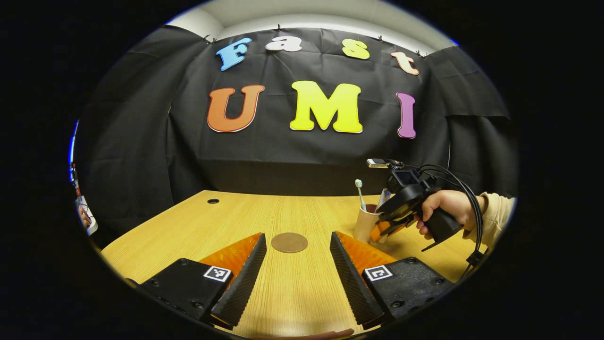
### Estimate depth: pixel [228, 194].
61.9 cm

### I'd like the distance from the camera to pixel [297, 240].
33.6 cm

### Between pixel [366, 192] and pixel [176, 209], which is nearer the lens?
pixel [176, 209]

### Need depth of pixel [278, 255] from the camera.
27.3 cm

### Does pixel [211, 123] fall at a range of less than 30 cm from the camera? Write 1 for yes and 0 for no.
0

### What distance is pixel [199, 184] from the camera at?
64.6 cm

